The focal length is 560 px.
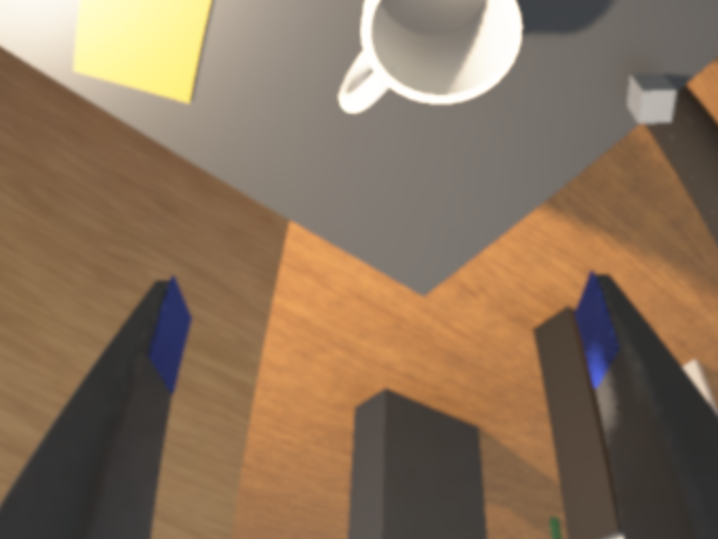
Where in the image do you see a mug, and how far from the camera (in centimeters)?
(432, 20), 28.7 centimeters

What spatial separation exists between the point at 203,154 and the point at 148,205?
1.435 feet

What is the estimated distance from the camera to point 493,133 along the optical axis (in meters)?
0.343

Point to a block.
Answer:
[651,97]

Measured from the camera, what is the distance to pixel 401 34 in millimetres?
281

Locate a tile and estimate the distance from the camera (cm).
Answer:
[142,24], 29.6 cm

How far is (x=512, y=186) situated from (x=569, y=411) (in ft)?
4.247

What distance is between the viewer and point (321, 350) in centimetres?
190.3

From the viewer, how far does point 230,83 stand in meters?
0.327

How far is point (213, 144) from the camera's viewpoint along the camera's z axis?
1.182ft

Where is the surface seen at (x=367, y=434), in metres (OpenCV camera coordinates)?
(0.027, 0.606, 1.995)

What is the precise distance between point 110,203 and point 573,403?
130.4 cm

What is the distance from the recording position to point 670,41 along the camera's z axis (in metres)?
0.283

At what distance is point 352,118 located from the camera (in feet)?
1.121

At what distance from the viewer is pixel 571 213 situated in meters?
1.416

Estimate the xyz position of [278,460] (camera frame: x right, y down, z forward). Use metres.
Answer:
(-0.389, 0.919, 2.581)
